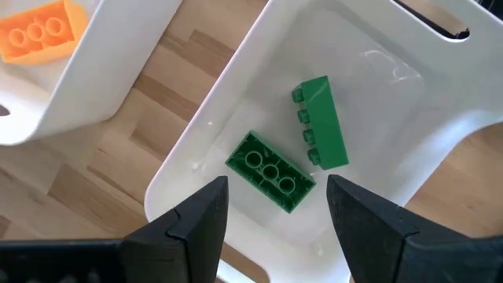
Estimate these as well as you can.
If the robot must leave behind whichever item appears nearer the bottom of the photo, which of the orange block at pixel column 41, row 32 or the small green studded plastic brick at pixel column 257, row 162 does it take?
the orange block
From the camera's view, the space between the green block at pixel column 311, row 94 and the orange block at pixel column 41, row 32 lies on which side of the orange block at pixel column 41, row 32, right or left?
right
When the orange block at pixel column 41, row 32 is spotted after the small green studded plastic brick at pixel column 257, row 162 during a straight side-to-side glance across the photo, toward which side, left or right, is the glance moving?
left
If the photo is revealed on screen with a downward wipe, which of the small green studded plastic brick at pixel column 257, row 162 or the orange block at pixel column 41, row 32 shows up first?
the orange block
